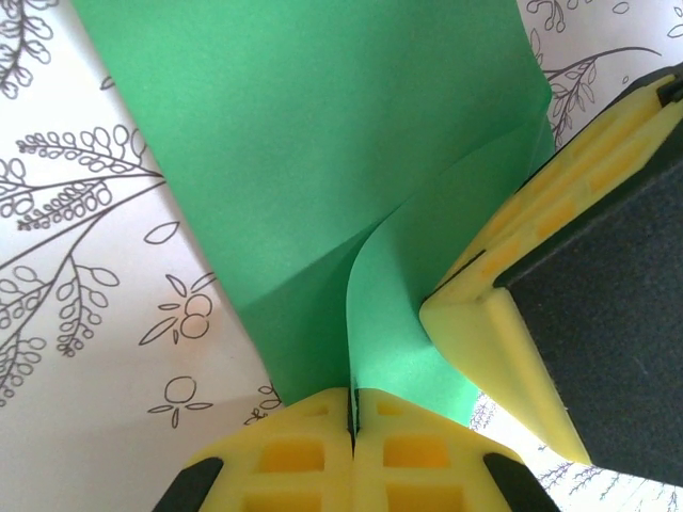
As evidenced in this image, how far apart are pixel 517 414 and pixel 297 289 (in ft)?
0.16

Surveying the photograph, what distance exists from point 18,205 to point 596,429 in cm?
10.0

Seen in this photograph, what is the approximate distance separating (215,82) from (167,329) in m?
0.05

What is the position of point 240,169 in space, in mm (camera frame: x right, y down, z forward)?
(-20, -17, 81)

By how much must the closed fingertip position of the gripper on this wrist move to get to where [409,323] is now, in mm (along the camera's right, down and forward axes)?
(13, -19, 4)

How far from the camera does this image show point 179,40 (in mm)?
74

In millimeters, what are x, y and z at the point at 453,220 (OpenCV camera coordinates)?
(26, -9, 100)

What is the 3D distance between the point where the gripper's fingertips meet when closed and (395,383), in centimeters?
1.2

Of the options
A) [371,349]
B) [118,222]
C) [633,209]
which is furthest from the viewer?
[371,349]

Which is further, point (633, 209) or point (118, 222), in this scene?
point (118, 222)

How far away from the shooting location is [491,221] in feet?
0.34

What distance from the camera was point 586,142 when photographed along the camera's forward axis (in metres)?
0.08

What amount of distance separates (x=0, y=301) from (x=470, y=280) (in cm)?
8.1

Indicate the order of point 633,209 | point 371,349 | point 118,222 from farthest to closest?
point 371,349, point 118,222, point 633,209

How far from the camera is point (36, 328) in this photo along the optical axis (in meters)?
0.07

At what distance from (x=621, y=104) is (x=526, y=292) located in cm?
5.0

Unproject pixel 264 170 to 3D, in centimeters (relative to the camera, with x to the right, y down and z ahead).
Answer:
(-1.6, -1.7, 8.2)

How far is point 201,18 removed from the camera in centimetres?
7.5

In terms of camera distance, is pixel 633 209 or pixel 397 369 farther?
pixel 397 369

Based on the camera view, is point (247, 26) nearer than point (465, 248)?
Yes

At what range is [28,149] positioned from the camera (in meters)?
0.07

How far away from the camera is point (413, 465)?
7.2 centimetres

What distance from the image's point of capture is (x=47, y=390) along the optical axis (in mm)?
72

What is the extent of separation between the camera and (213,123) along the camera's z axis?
78mm

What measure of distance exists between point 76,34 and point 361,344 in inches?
3.10

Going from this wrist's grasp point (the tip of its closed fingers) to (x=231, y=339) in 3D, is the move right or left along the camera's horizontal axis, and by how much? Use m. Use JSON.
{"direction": "left", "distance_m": 0.025}

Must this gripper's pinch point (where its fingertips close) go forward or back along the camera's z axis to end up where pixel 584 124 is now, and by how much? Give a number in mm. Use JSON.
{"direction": "forward", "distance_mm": 23}
